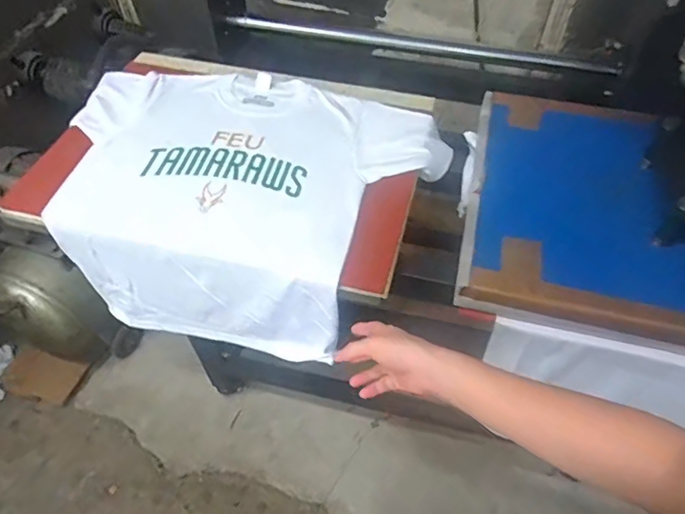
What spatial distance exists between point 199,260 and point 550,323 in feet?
1.549

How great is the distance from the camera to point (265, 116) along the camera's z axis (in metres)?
0.872

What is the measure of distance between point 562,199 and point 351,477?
86.8cm

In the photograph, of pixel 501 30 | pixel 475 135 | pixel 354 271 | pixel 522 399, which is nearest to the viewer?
pixel 522 399

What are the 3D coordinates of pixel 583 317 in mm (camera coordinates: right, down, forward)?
(287, 72, 601)

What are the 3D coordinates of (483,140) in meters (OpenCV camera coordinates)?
(0.232, -0.192, 0.826)

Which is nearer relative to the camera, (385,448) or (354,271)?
(354,271)

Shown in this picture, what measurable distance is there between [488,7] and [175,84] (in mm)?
751

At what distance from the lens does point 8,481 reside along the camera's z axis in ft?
4.223

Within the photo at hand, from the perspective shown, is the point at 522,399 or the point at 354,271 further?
the point at 354,271

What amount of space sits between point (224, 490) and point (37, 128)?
1060 mm

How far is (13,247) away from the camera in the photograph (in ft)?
4.049

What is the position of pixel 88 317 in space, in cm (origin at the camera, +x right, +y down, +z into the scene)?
(-70.3, 16.6, 138.8)

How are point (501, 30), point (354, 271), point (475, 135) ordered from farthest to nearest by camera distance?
point (501, 30)
point (475, 135)
point (354, 271)

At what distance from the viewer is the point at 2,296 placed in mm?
1139

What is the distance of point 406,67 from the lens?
3.378ft

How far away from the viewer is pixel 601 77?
2.979 feet

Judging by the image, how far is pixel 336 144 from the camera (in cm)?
82.7

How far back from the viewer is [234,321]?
82.6cm

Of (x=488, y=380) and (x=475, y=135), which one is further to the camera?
(x=475, y=135)

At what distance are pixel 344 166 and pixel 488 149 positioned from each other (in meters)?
0.236

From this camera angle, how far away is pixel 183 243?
0.710 metres

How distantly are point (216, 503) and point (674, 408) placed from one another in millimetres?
1042
